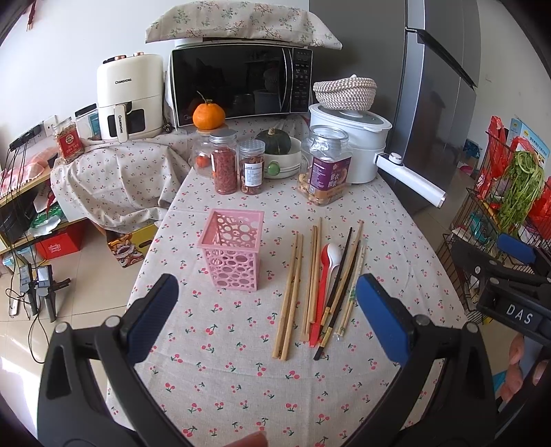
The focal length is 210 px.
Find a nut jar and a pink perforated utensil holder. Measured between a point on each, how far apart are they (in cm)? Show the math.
Nut jar: pixel (326, 154), depth ≈ 40.4 cm
Pink perforated utensil holder: pixel (232, 233), depth ≈ 32.4 cm
Gap in the image plane ≈ 23.0 cm
Depth gap = 40.4 - 32.4 = 8.0 cm
Total distance = sqrt(gap in the image plane^2 + depth gap^2) = sqrt(23.0^2 + 8.0^2) = 24.4 cm
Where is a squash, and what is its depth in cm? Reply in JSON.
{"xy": [278, 142], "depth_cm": 51.5}
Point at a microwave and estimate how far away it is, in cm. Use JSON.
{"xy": [253, 78], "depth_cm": 54.4}
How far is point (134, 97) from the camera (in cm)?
47.1
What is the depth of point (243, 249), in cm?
24.4
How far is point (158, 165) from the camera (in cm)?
58.3
